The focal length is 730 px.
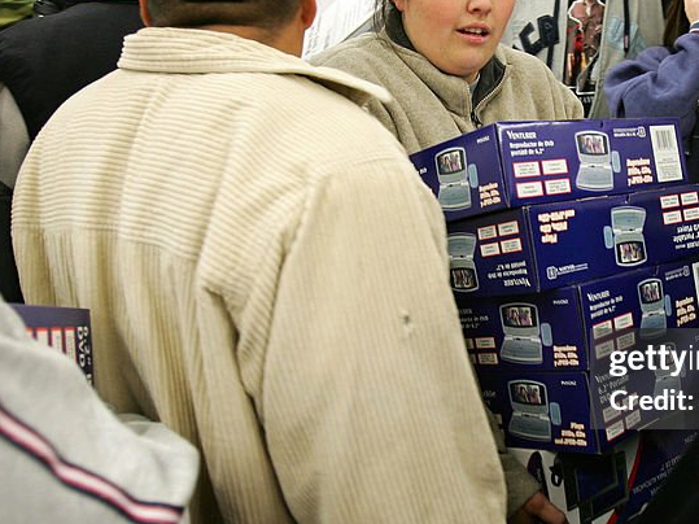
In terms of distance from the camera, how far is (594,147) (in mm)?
1083

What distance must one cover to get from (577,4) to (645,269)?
168cm

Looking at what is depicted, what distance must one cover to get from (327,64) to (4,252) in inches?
29.6

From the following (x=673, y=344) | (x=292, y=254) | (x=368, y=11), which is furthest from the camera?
(x=368, y=11)

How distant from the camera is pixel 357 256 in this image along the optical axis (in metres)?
0.78

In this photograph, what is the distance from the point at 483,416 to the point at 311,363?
24cm

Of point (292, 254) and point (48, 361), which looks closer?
point (48, 361)

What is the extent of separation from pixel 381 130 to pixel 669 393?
2.09 feet

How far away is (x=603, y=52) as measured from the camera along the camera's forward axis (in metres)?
2.37

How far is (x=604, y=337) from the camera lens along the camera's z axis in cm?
103

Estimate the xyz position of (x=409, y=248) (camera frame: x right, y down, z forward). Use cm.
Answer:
(7, -2, 81)

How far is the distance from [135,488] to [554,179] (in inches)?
29.0

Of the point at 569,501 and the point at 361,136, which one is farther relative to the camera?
the point at 569,501

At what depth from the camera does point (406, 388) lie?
0.80 meters

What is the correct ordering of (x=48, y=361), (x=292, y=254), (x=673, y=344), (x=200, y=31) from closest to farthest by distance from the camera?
1. (x=48, y=361)
2. (x=292, y=254)
3. (x=200, y=31)
4. (x=673, y=344)

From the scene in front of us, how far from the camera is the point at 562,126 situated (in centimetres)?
107

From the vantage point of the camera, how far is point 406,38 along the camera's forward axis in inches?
62.0

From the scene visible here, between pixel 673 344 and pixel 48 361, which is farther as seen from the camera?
pixel 673 344

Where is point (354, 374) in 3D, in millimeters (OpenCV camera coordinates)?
(8, 116, 776)

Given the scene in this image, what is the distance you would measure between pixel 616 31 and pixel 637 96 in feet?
2.21

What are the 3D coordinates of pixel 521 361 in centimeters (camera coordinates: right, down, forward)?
(26, 15, 109)

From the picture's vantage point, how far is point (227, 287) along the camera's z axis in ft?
2.64

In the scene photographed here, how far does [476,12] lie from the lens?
1.47 metres
